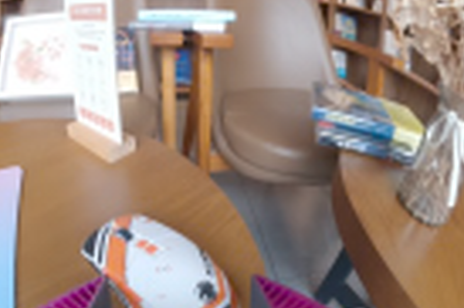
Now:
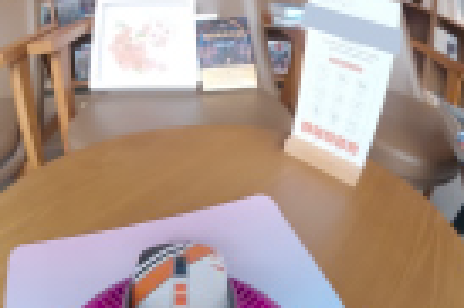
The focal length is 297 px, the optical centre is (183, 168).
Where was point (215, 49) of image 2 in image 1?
hidden
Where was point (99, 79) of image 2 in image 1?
[3, 90]
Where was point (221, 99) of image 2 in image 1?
hidden
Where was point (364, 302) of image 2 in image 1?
[37, 258]
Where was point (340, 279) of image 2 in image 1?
[30, 234]
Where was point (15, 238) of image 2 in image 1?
out of view
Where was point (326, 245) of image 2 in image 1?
[39, 206]
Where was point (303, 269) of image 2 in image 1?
[4, 220]
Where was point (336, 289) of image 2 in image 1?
[20, 241]
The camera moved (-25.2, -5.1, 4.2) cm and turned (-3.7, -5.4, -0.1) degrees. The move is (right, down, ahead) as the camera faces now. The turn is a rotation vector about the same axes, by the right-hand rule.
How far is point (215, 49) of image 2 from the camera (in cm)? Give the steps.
Same point in image 1: hidden, so can't triangulate
Depth by eye: about 75.8 cm
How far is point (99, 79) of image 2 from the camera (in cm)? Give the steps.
Same point in image 1: (3, 90)
Lens distortion: too large to triangulate
Depth by eye: about 75.3 cm
